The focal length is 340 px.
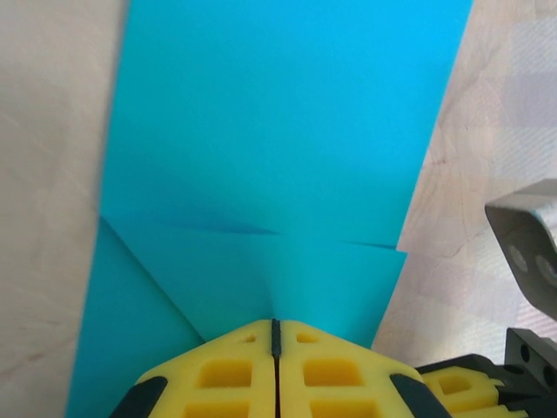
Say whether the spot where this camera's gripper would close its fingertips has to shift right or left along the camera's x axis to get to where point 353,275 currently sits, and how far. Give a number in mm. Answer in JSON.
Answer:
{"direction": "right", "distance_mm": 26}

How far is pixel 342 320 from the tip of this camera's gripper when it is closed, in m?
0.033

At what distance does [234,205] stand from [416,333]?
123 mm

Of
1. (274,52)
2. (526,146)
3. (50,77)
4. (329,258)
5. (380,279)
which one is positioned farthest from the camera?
(526,146)

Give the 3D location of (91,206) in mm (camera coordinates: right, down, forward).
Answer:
(-32, -1, 61)

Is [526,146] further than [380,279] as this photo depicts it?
Yes

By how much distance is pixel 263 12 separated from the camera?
76 millimetres

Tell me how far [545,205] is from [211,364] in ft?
0.319

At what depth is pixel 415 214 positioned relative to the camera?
5.40 inches

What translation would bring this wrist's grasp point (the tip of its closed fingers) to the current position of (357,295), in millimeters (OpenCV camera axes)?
(28, -5, 26)

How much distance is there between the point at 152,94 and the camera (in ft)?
0.210

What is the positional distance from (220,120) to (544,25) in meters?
0.224

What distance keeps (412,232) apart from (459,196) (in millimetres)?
43

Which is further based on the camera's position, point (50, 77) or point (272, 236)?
point (272, 236)

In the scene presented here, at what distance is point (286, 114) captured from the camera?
85mm

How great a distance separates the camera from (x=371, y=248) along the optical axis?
0.393ft

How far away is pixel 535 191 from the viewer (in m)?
0.111

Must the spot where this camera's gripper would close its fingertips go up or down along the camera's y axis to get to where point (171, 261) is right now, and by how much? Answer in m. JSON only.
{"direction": "up", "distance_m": 0.024}

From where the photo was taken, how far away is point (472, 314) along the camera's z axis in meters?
0.205

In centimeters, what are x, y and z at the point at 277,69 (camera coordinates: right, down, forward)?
(0.1, -3.4, 8.1)

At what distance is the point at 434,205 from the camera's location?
14.7cm

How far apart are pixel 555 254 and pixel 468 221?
0.282ft

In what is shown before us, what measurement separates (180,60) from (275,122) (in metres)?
0.027

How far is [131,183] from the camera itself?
0.064 meters

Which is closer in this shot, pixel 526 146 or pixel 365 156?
pixel 365 156

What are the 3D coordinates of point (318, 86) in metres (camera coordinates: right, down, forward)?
(0.012, -0.033, 0.091)

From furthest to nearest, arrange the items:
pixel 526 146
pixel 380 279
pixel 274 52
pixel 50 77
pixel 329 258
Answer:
pixel 526 146
pixel 380 279
pixel 329 258
pixel 274 52
pixel 50 77
